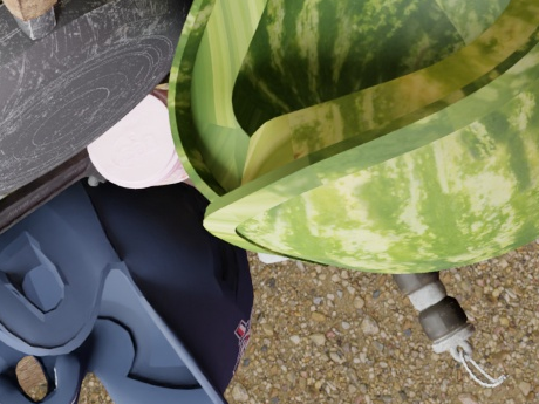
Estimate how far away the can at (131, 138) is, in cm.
73.1
